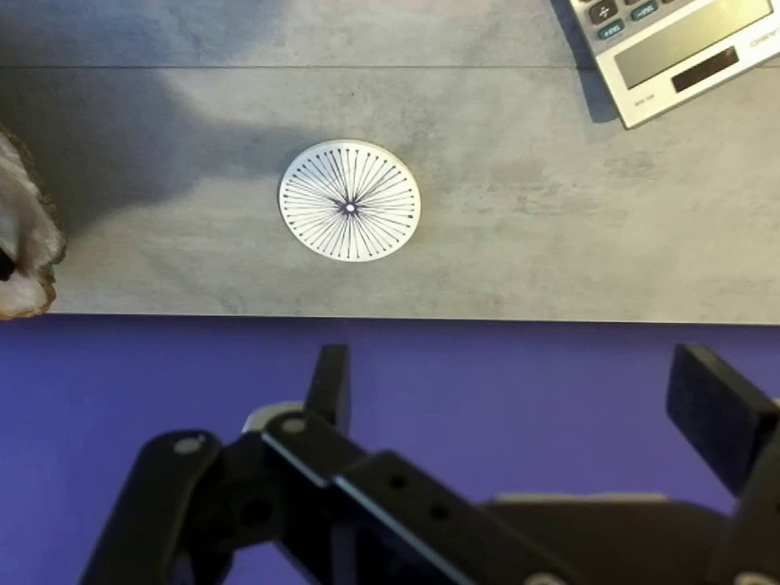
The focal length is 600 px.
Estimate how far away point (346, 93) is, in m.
0.387
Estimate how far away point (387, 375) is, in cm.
51.7
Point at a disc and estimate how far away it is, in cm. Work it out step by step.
Location: (349, 193)
Endpoints: (279, 200), (419, 200)
Span in the image = 419 − 279 = 140 px
Real span ≈ 10.3 cm
Distance from the camera = focal length × real span ÷ span in the image = 600 × 10.3 ÷ 140 = 44.1 cm
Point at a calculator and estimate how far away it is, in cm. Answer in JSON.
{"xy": [671, 45], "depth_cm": 33.8}
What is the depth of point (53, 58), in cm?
38.0
